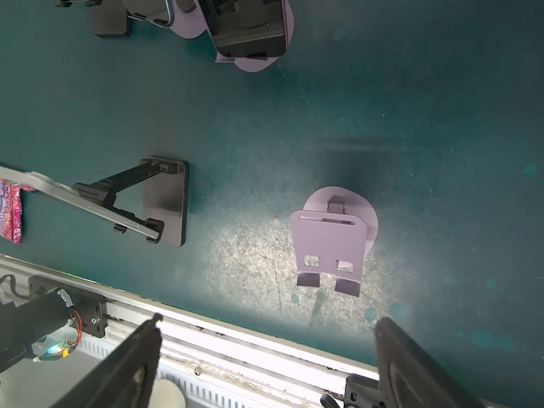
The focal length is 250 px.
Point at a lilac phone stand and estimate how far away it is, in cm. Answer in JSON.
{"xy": [336, 224], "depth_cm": 18.4}
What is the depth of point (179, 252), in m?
0.355
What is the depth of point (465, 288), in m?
0.239
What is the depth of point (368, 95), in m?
0.248
